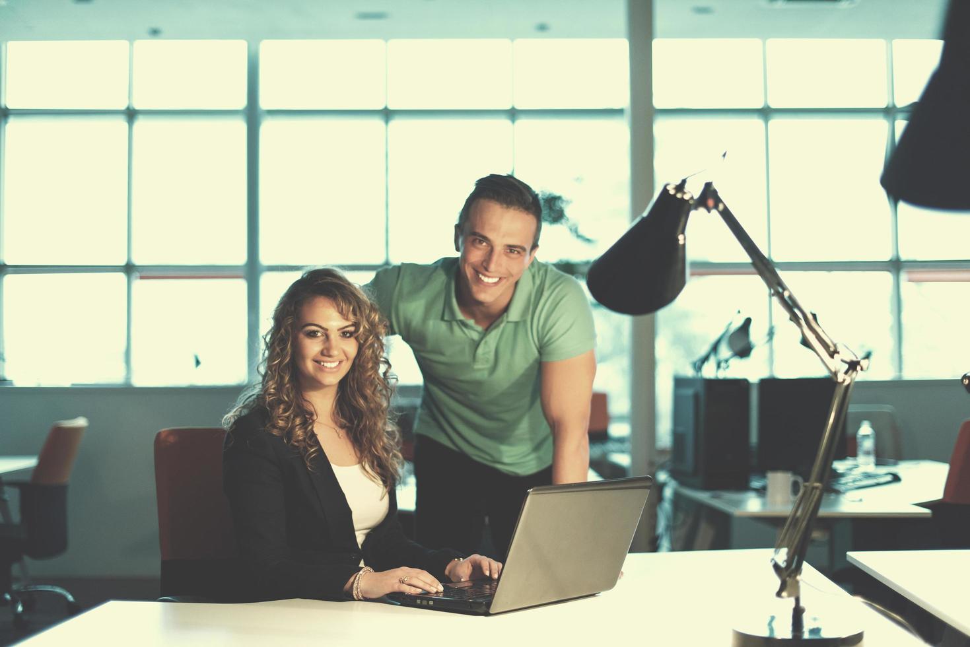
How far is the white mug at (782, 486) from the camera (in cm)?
314.3
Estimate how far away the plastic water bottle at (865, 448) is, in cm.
406.6
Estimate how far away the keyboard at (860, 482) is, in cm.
351.4
